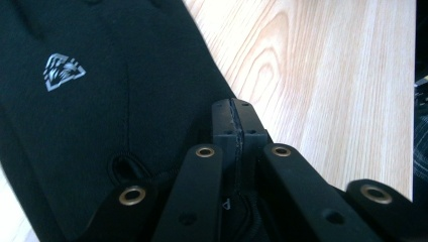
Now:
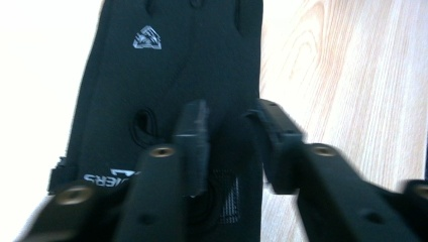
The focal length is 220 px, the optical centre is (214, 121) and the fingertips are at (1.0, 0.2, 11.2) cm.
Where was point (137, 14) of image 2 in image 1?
[22, 45]
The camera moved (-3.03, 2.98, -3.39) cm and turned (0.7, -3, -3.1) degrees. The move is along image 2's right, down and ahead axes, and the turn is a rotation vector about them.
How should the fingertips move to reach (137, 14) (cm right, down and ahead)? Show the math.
Same point in image 1: (22, 45)
Lens distortion: small
Corrected for the turn = (22, 45) rotated by (-0.7, 3, 3.1) degrees = (46, 42)
Shift in x = 46 - 137 = -91 px
Pixels from centre = 46 - 214 = -168 px
Depth = (focal length * move right - pixels from centre * move ahead) / shift = (220 * (-3.03) - (-168) * (-3.39)) / (-91) = (-666.6 - 569.52) / (-91) = -1236.12 / (-91) = 13.6 cm
Right of the camera = (x - centre x) * depth / focal length = (137 - 214) * 13.6 / 220 = -4.8 cm
Down from the camera = (y - centre y) * depth / focal length = (14 - 121) * 13.6 / 220 = -6.6 cm
From the fingertips = (right, down, depth) - fingertips = (-4.8, -6.6, 13.6) - (1.0, 0.2, 11.2) = (-5.8, -6.8, 2.4) cm
Would the fingertips close on that exact spot? no
